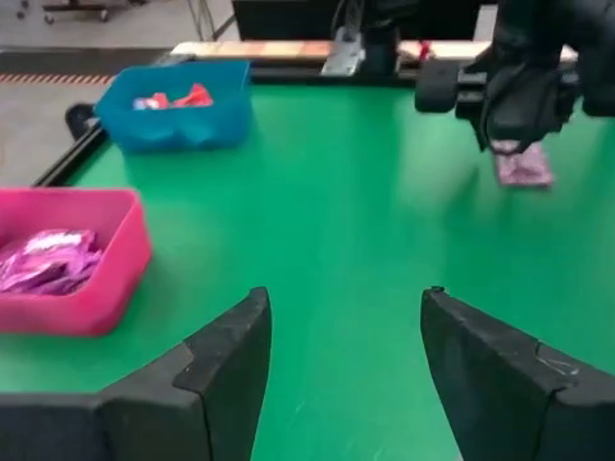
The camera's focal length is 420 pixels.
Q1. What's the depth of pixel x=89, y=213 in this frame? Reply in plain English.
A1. Pixel x=89, y=213 sits about 40.6 centimeters away.

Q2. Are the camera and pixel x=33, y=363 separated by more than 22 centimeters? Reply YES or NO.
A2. YES.

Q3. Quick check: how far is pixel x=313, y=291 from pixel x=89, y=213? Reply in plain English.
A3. Around 23.4 centimeters.

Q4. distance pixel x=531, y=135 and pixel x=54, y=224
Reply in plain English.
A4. Just about 45.5 centimeters.

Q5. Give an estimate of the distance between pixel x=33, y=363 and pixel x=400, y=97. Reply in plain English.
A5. approx 53.2 centimeters

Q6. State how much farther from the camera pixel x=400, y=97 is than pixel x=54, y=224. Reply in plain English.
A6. Roughly 17.3 centimeters.

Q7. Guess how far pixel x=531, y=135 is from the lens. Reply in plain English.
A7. 34.2 centimeters or so.

